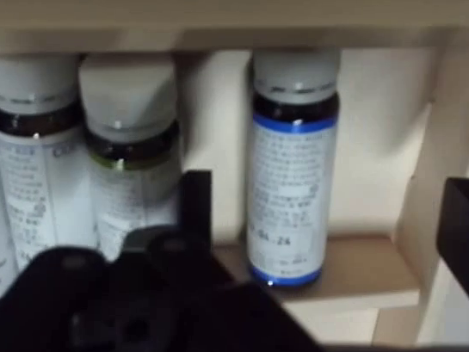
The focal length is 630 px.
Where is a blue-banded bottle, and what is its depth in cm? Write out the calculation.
Location: (293, 188)
Endpoints: (247, 167), (333, 168)
Size in the image = √((333 - 247)² + (168 - 167)²) = 86 px
Actual size ≈ 2.3 cm
Depth = focal length × actual size / size in the image = 630 × 2.3 / 86 = 16.8 cm
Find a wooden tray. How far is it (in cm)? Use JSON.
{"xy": [401, 11], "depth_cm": 15.1}
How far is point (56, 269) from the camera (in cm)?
11.2
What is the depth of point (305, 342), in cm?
8.9
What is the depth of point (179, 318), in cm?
10.7
